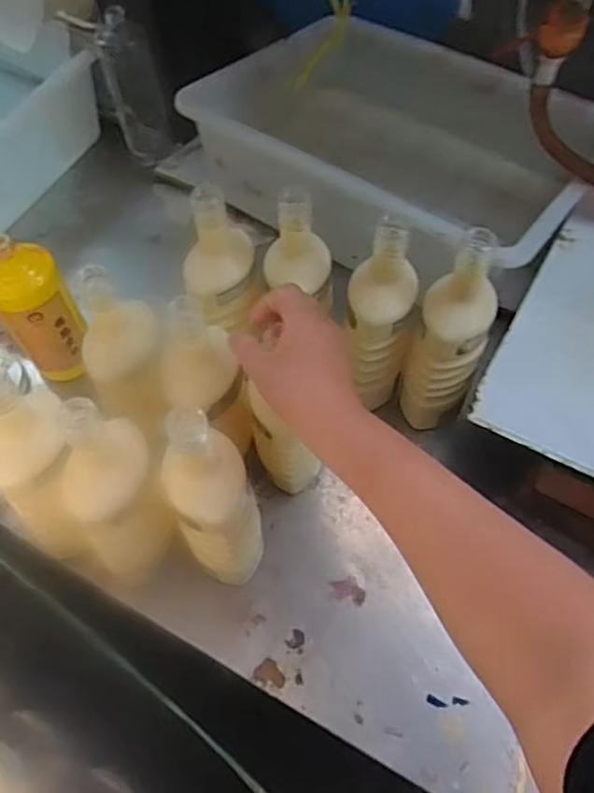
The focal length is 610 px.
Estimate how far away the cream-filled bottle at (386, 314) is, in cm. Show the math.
Edge pixels: (404, 226), (365, 408)
Real span ≈ 19.4 cm
Span in the image = √((404 - 365)² + (408 - 226)²) = 186 px
Depth = focal length · real span / span in the image = 610 · 19.4 / 186 = 63.6 cm
